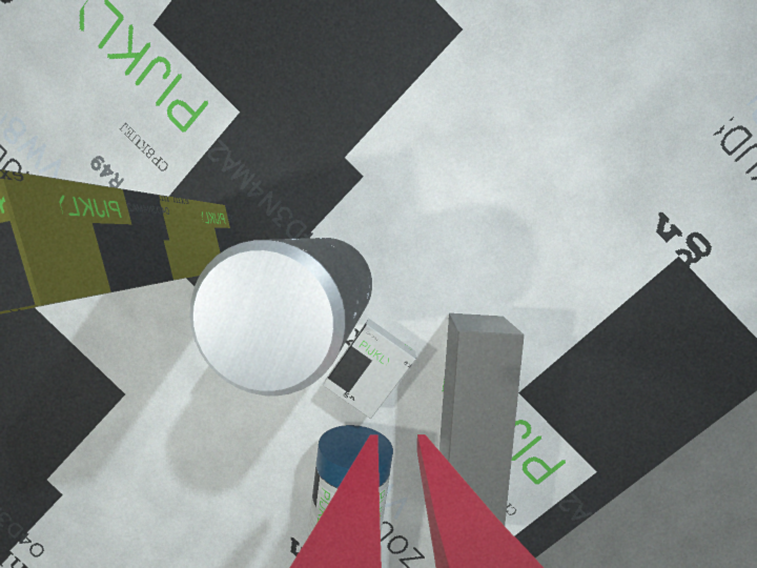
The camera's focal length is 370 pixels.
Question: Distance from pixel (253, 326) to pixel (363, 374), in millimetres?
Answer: 123 millimetres

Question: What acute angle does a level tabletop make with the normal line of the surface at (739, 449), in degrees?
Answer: 0 deg

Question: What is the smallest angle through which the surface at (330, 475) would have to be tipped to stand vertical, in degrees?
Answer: 62 deg

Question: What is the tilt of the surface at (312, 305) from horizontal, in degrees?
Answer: 0 deg

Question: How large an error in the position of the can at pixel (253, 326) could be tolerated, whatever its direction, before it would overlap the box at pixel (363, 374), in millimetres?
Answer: 6 millimetres

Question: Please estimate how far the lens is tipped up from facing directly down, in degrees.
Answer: 9 deg

